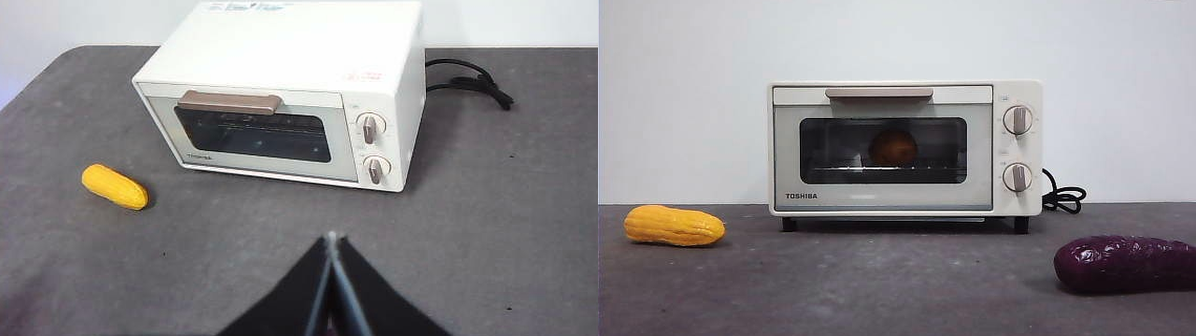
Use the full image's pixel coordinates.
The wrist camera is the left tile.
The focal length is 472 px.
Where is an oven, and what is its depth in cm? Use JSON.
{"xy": [287, 95], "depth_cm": 57.9}
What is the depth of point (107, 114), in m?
0.933
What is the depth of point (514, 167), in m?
0.693
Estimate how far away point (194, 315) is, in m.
0.606
